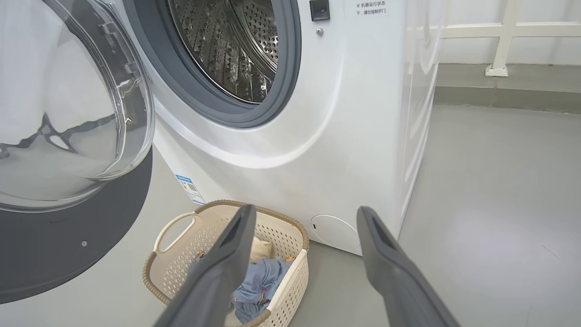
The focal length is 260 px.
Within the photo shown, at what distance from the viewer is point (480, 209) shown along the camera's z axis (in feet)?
1.81

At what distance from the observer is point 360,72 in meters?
0.28

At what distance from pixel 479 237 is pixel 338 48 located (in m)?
0.48

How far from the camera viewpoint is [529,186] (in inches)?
22.50

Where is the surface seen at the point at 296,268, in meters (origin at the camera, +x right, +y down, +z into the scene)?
(0.009, 0.153, 0.371)

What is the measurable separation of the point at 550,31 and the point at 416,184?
0.70m

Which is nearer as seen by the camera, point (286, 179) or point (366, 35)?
point (366, 35)

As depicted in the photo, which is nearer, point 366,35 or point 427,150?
point 366,35

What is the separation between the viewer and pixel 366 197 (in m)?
0.39

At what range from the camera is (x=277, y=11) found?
29.7 centimetres

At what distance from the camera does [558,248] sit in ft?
1.45

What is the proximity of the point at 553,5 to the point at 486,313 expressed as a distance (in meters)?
1.01

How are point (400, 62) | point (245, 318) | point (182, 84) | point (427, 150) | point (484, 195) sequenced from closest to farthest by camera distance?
point (400, 62), point (245, 318), point (182, 84), point (484, 195), point (427, 150)

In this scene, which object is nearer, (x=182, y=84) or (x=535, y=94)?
(x=182, y=84)

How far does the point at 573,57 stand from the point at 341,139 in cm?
114.9

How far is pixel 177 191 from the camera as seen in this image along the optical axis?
2.788 ft

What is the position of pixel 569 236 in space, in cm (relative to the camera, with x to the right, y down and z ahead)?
(54.0, 14.1, 45.5)

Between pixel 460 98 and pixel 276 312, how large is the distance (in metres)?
0.95

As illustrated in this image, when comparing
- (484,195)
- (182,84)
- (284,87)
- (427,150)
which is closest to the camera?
(284,87)

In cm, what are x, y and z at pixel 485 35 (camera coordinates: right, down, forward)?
(67.5, -44.5, 85.9)

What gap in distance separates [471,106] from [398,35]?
0.86 meters

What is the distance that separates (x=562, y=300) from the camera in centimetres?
37.5

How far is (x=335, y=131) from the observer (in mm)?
341
